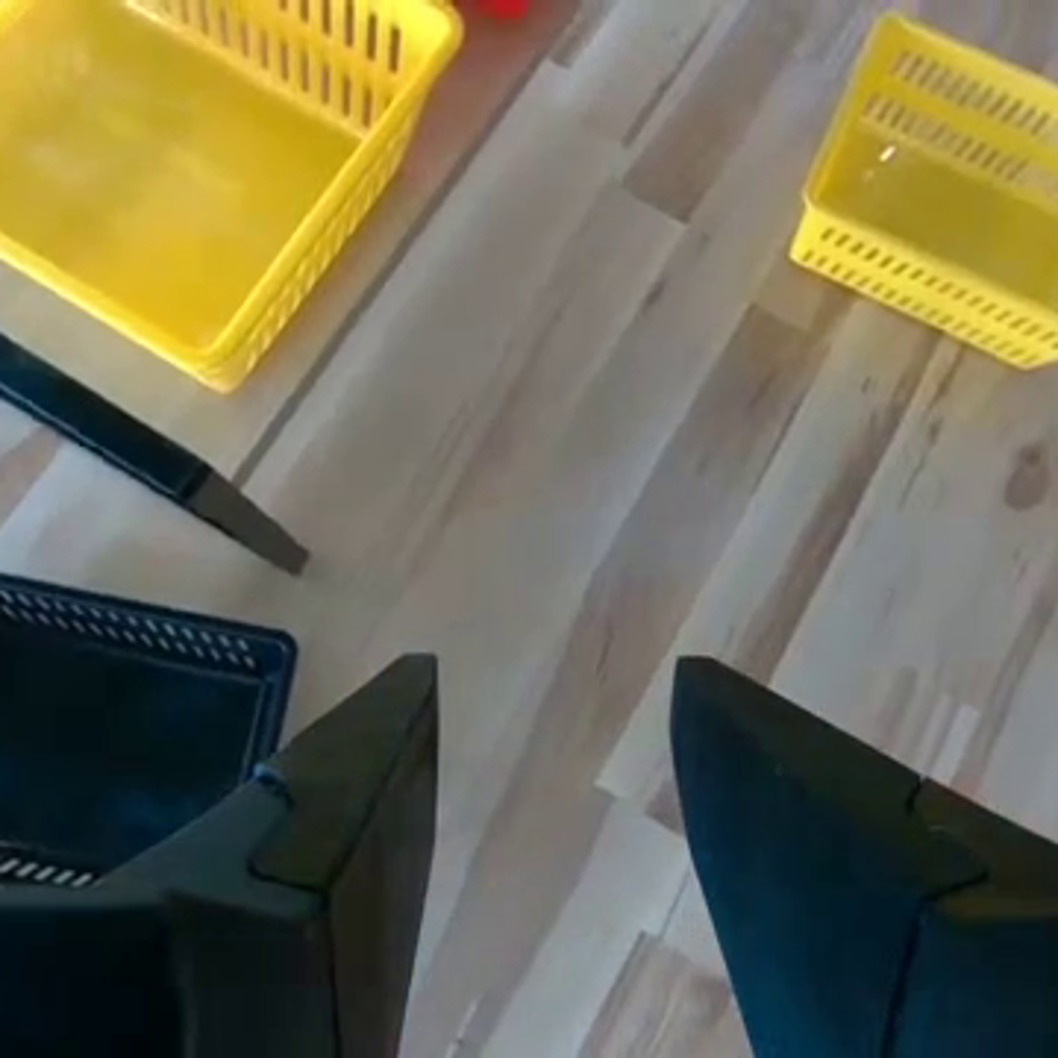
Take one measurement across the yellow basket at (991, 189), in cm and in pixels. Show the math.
Real size ~ 12.0 cm
Edge pixels: (939, 328), (1050, 84)
Apparent size = sqrt((1050 - 939)**2 + (328 - 84)**2) = 268 px
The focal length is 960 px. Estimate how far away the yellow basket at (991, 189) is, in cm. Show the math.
Depth = focal length * real size / apparent size = 960 * 12.0 / 268 = 43.0 cm
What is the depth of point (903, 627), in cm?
42.2
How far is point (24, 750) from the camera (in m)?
0.377
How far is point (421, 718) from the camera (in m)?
0.090
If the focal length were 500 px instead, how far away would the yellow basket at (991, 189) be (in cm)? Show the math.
Depth = focal length * real size / apparent size = 500 * 12.0 / 268 = 22.4 cm
